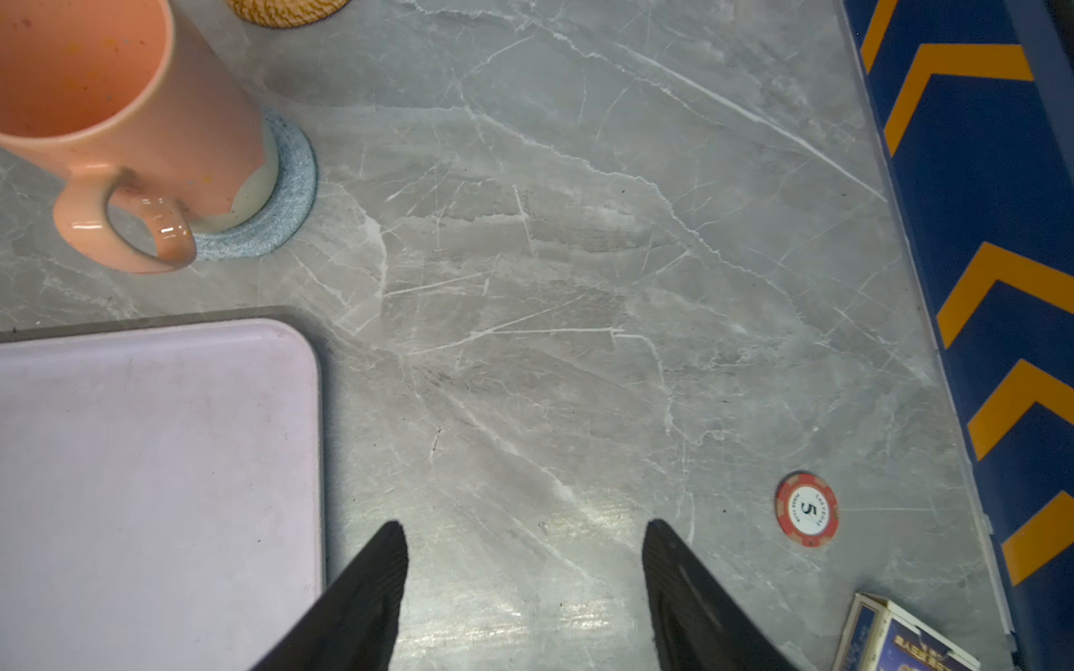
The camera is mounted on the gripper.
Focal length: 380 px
Please tell me the depth of the red poker chip as seen from the camera. In cm, please. 23.3 centimetres
is the red poker chip thinner than 2.3 centimetres across No
The grey-blue coaster is how far from the camera, in cm? 23.9 centimetres
